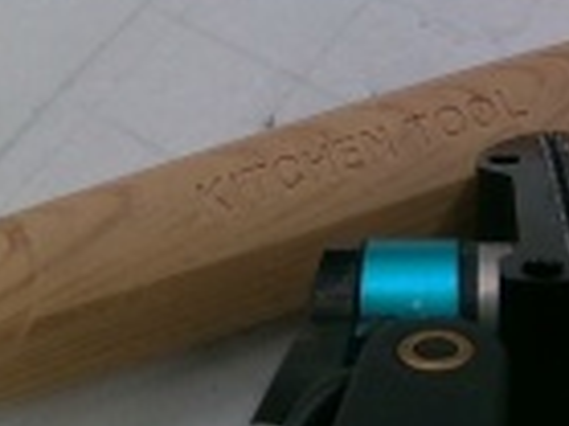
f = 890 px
Note to self: check how much farther point (304, 264) is from the camera than point (464, 350).
(A) 22 mm
(B) 7 mm
(C) 13 mm
(D) 38 mm
Answer: D
What distance is point (231, 182) from the camera at?
(A) 108 mm
(B) 44 mm
(C) 69 mm
Answer: A
Between point (272, 18) and point (120, 206), which is at greater depth?
(A) point (120, 206)
(B) point (272, 18)
Answer: B
